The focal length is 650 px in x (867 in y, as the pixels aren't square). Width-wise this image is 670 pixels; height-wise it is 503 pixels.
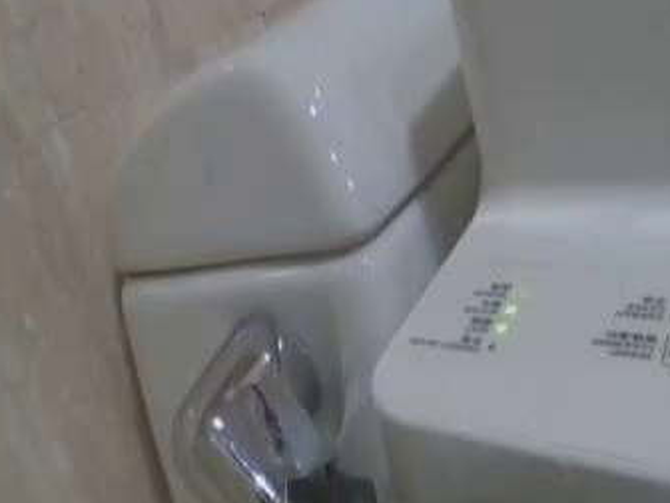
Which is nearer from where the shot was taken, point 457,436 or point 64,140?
point 457,436

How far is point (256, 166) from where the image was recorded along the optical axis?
0.26 metres

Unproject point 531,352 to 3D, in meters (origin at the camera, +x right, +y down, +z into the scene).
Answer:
(0.055, 0.022, 0.186)

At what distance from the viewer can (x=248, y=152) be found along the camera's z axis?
0.27 meters

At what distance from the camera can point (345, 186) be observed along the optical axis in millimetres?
254

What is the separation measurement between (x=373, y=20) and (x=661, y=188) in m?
0.13

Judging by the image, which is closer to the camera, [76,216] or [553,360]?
[553,360]

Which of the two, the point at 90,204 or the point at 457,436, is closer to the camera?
the point at 457,436

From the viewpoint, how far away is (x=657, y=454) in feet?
0.50

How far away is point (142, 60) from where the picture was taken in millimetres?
337

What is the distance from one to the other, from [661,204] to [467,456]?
0.325 feet

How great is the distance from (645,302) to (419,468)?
7.6 centimetres

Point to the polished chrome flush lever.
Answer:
(254, 432)

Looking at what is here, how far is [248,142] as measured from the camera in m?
0.27

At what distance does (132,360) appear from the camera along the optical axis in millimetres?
310

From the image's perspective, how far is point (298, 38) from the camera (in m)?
0.27

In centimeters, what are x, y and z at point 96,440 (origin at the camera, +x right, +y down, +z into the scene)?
(-11.0, 6.5, 28.7)

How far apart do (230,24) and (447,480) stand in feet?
0.91
